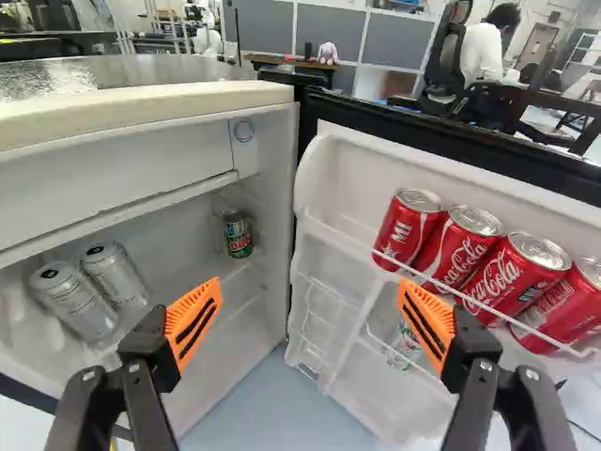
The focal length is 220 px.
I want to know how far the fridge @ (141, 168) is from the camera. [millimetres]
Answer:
291 mm
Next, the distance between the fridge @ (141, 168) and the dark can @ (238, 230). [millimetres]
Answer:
246 mm
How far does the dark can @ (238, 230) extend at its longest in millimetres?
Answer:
119 mm
